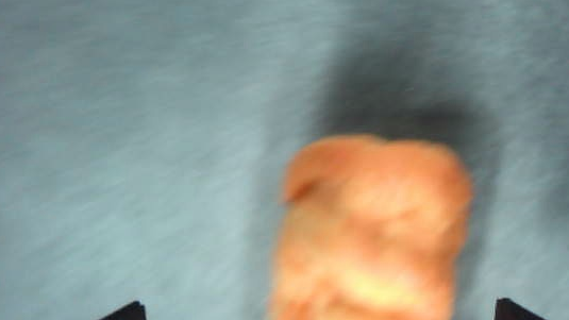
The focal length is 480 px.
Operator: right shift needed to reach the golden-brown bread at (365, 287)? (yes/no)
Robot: yes
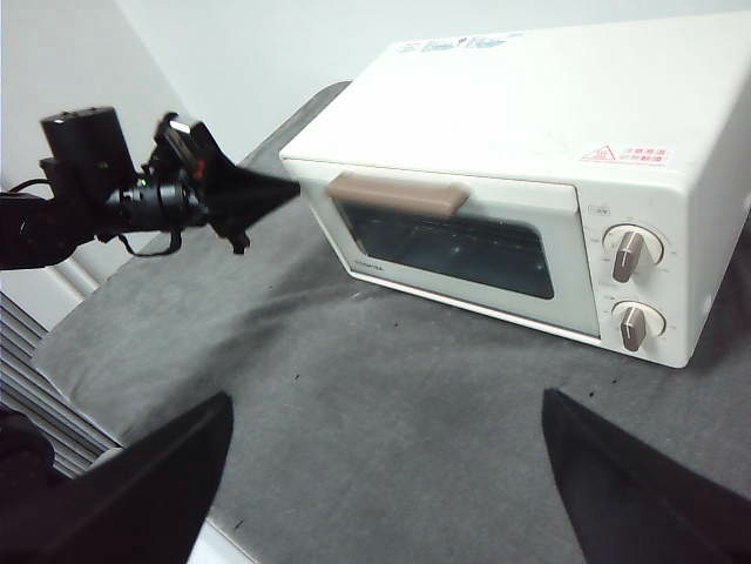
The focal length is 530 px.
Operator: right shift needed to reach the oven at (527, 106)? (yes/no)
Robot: yes
